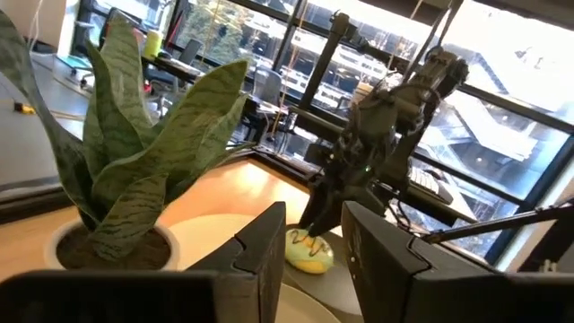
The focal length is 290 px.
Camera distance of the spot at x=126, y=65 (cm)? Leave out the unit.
24.8
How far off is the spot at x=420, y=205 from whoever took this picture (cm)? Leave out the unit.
125.8
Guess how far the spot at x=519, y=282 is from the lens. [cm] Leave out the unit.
3.5
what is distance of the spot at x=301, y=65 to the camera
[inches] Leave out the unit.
146.9
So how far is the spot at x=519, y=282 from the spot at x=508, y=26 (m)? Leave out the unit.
3.991
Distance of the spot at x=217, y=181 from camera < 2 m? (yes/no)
Yes.
